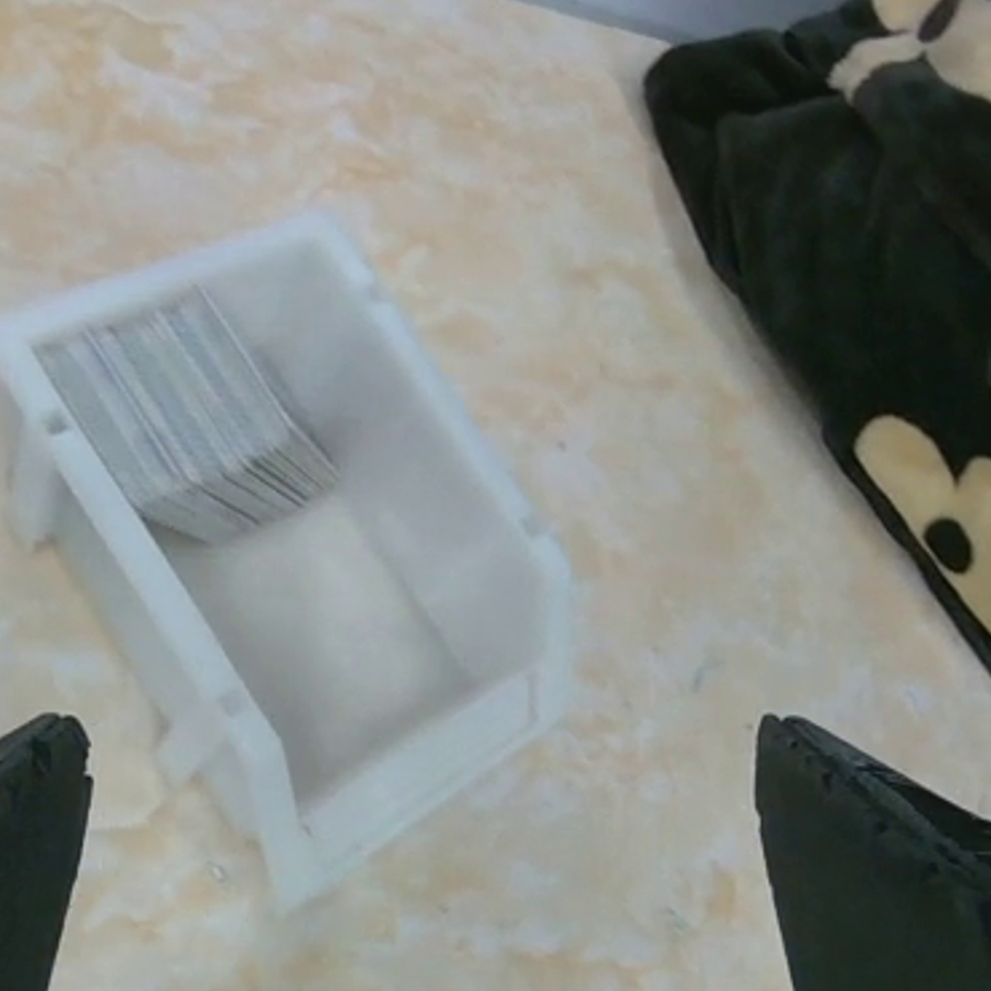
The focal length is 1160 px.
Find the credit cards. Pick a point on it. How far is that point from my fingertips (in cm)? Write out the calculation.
Where the fingertips would meet: at (418, 748), depth ~ 14.9 cm
Credit cards: at (186, 419), depth ~ 32.7 cm
Ahead = object depth - fingertip depth = 32.7 - 14.9 = 17.8 cm
Right of the fingertips ~ -6.6 cm
Down from the fingertips ~ -7.0 cm
Total distance = sqrt(ahead**2 + right**2 + down**2) = sqrt(17.8**2 + (-6.6)**2 + (-7.0)**2) = 20.2 cm
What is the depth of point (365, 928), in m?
0.374
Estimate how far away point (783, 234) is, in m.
0.505
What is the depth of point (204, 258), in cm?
34.7
